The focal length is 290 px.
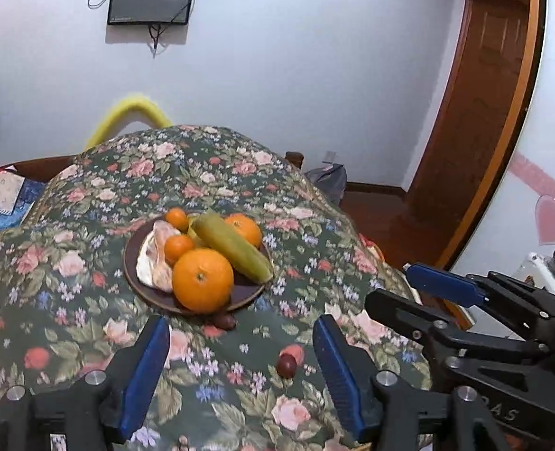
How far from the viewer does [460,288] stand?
0.516 ft

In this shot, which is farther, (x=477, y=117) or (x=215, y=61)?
(x=477, y=117)

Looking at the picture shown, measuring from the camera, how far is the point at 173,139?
0.70 metres

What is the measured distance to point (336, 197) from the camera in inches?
66.13

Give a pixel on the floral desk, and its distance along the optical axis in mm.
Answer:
(89,205), 484 mm

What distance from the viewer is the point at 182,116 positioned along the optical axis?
145.5cm

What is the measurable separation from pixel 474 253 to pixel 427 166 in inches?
44.91

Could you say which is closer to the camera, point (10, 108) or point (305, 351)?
point (305, 351)

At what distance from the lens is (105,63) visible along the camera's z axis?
1.11m

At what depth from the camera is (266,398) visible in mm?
234

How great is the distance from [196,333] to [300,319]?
121mm

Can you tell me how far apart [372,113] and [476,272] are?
4.141 ft

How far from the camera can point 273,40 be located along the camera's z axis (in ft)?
4.50

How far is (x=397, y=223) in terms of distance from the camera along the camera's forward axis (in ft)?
6.74

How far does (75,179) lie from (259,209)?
1.464 ft

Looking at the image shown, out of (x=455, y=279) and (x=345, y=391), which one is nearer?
(x=345, y=391)

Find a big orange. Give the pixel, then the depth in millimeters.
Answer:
(202, 279), 279 millimeters

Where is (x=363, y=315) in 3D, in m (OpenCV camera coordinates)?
(0.122, 0.122, 0.379)

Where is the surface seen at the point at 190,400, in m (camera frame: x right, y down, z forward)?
(-0.073, 0.153, 0.214)
